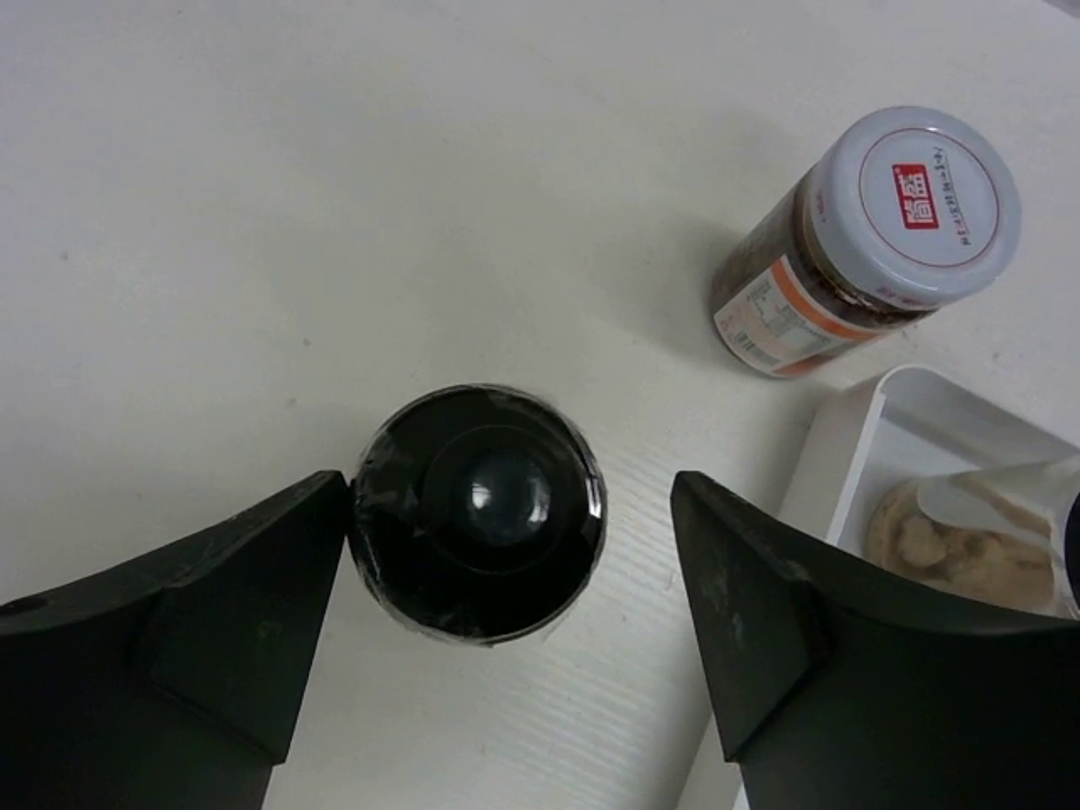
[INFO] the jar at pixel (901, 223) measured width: 58 millimetres
